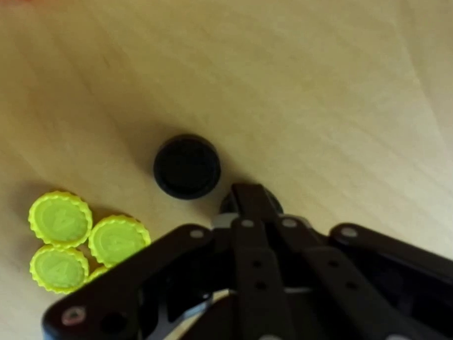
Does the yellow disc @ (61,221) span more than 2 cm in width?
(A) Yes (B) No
A
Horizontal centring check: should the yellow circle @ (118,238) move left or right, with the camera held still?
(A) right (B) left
A
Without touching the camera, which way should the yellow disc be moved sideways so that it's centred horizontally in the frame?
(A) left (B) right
B
